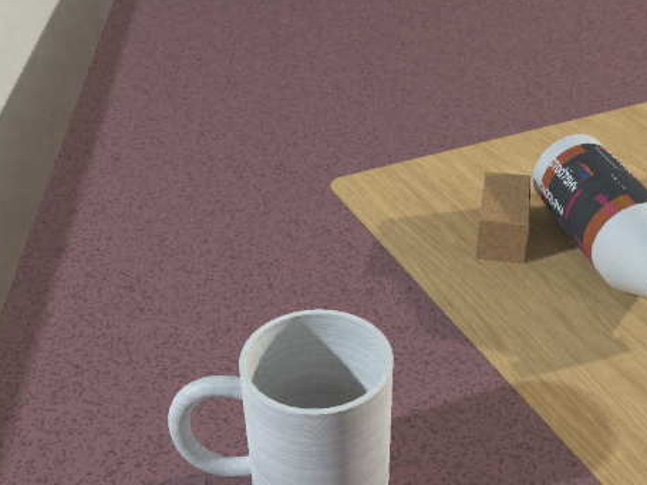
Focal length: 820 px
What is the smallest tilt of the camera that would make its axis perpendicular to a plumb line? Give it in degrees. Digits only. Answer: 35
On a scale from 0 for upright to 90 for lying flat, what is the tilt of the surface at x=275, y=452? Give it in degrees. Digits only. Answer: 0
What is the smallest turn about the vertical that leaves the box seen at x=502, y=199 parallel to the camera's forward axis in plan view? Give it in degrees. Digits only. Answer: 13
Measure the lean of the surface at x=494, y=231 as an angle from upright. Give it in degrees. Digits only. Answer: 0
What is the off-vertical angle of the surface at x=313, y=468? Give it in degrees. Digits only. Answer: 0
